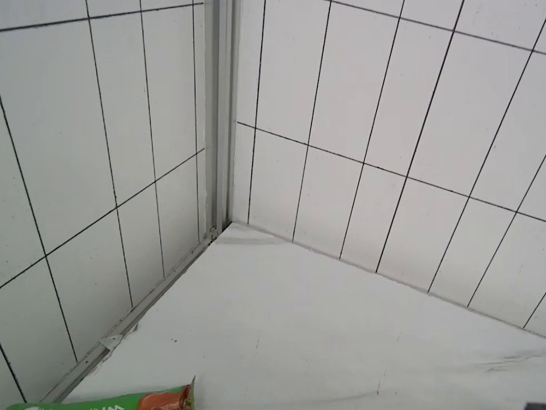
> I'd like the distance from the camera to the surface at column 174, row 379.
about 35.6 centimetres
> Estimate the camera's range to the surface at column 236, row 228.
about 55.7 centimetres
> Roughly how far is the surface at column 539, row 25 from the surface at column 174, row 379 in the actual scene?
about 47.0 centimetres
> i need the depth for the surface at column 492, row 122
about 39.0 centimetres
